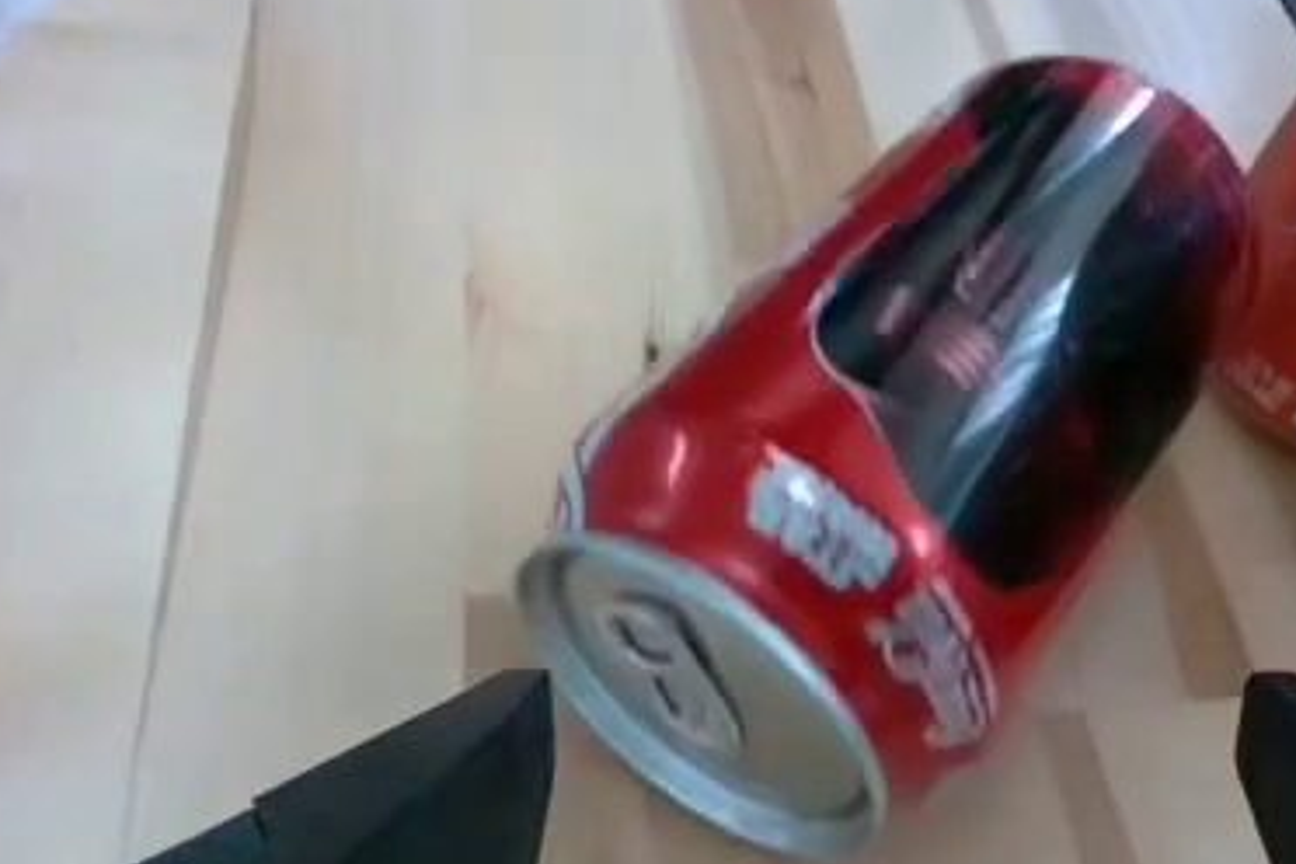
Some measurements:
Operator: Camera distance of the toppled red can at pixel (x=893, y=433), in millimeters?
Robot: About 130 mm from the camera.
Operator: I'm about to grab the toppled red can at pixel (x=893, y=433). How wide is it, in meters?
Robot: Approximately 0.057 m.
